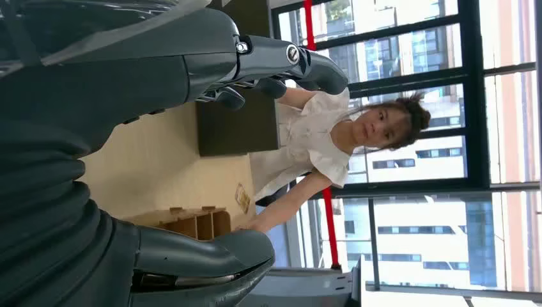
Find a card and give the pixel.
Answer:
[241,197]

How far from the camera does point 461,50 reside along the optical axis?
230.8 cm
